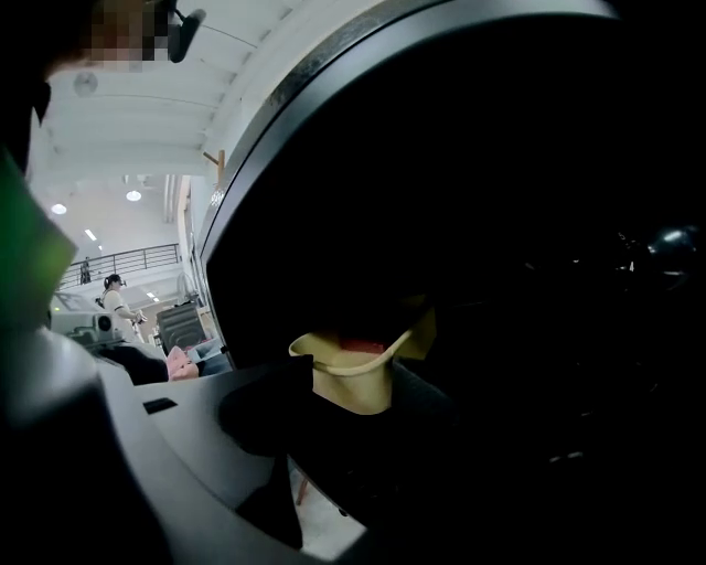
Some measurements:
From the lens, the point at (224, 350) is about 0.137 m away.
